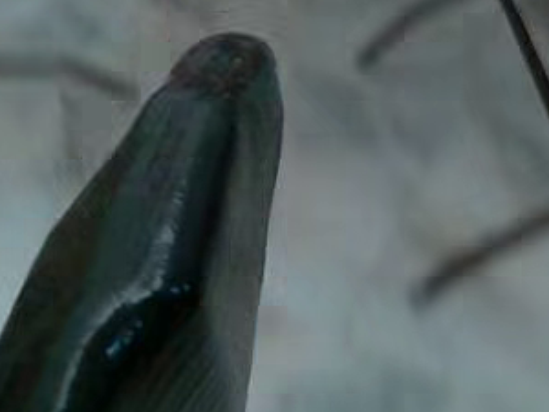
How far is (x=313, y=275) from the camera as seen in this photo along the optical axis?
2.929 ft

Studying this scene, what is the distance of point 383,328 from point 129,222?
802mm

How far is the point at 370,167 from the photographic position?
96.0cm

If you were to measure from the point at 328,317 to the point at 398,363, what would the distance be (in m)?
0.094

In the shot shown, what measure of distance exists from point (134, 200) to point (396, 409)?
0.778 m

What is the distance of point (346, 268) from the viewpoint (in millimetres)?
887

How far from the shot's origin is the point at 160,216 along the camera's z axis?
0.062 metres

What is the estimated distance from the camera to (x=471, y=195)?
0.902m

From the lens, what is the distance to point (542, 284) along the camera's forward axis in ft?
2.706

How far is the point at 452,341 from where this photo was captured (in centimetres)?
81.8

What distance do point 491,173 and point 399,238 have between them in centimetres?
14.6

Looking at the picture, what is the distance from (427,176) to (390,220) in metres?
0.079

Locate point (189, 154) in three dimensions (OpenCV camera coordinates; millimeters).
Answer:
(-7, -5, 67)

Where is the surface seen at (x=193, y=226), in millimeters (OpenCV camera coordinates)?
(-6, 2, 62)

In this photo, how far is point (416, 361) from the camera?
0.818 meters

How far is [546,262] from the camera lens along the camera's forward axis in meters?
0.835

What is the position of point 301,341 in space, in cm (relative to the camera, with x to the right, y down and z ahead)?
(3.2, 15.0, 85.5)
